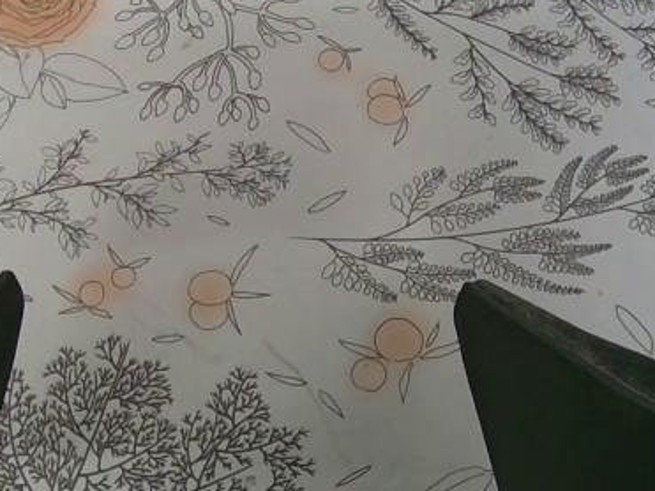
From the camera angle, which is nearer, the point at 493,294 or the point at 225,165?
the point at 493,294

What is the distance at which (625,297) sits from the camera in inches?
6.97

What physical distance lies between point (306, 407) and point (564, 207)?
81 mm

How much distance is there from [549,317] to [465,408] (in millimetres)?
50

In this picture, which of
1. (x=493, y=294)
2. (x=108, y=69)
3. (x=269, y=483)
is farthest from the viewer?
(x=108, y=69)

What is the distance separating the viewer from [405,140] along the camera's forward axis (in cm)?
18.4

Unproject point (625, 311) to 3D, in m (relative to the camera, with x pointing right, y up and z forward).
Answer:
(0.071, -0.016, 0.176)

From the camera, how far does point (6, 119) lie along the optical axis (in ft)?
0.597

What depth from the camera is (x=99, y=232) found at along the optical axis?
176 millimetres

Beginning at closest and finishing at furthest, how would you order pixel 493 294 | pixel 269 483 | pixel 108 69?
pixel 493 294, pixel 269 483, pixel 108 69

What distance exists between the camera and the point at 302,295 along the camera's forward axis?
17.4 cm

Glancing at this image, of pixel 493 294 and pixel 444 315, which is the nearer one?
pixel 493 294

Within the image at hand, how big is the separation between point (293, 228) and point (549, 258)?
0.208ft

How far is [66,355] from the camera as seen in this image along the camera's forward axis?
0.169 metres

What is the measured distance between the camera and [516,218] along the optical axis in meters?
0.181

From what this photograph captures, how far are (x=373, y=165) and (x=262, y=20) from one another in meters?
0.052

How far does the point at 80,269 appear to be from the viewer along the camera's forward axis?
17.3cm

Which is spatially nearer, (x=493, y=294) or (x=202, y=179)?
(x=493, y=294)

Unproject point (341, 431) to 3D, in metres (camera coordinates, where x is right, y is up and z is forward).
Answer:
(0.003, -0.044, 0.167)

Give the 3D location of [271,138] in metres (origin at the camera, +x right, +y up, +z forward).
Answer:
(-0.015, 0.028, 0.183)

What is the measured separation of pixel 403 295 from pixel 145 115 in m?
0.083

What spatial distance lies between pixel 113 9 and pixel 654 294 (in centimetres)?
16.1

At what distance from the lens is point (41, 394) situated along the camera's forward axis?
16.6 centimetres
